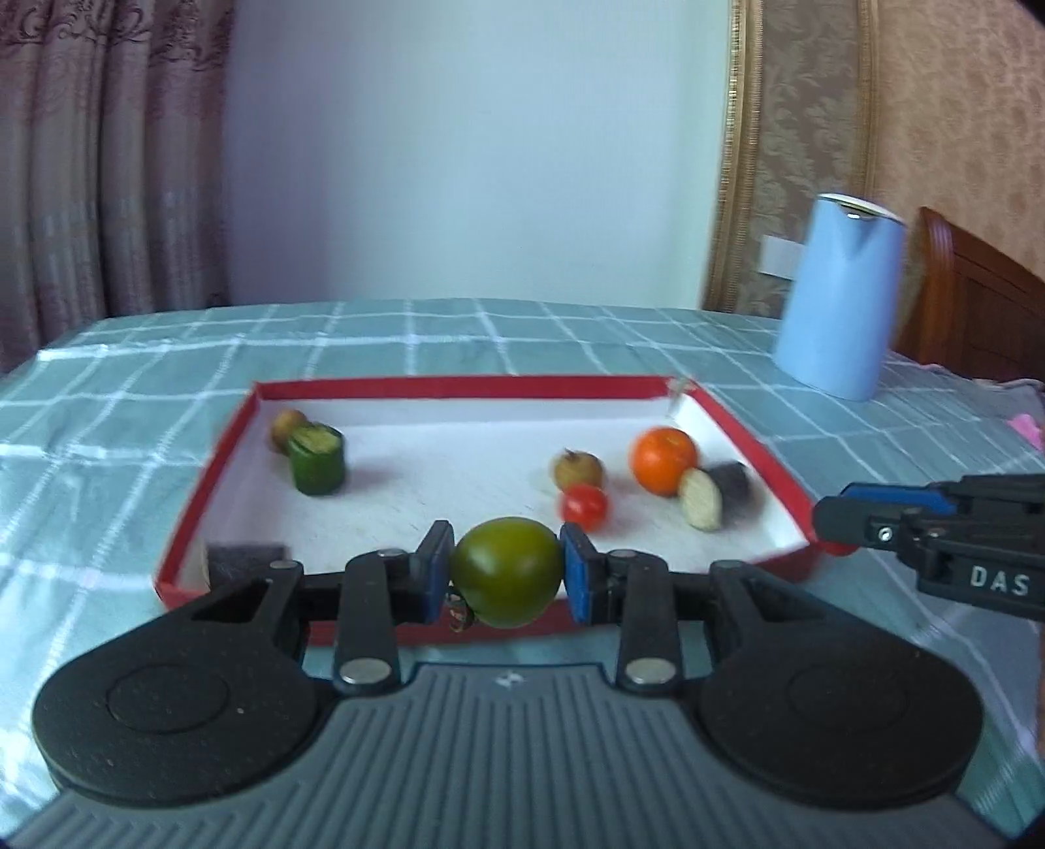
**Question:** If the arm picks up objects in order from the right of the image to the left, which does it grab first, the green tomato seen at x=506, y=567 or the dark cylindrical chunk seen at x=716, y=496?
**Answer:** The dark cylindrical chunk.

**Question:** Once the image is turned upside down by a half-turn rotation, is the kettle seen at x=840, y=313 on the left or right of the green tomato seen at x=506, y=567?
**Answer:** Left.

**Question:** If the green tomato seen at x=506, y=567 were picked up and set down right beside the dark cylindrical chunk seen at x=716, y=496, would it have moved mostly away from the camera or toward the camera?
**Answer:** Away from the camera.

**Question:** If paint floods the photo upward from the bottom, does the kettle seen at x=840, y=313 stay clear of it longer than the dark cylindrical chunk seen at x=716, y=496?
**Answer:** Yes.

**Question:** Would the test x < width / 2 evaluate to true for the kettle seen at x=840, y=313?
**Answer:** No.

